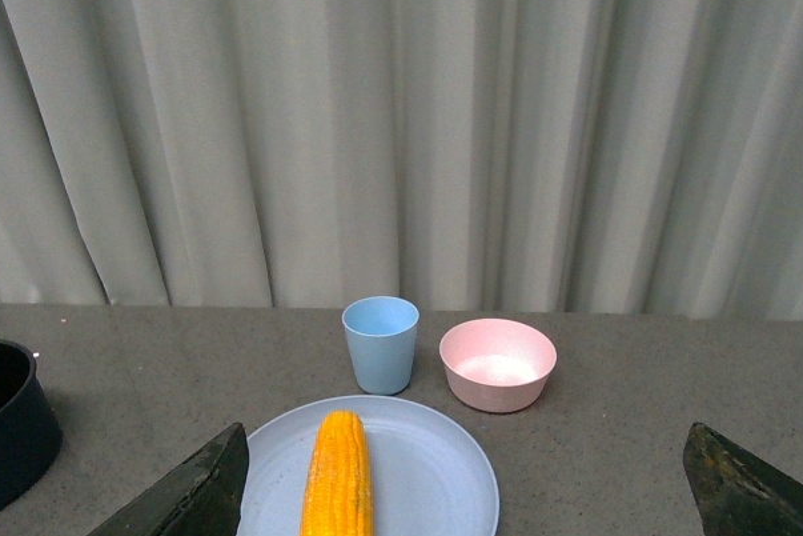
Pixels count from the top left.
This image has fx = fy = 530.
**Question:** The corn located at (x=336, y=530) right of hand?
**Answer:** No.

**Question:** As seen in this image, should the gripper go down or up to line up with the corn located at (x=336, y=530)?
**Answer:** down

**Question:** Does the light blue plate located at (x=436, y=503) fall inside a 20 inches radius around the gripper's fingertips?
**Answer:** Yes.

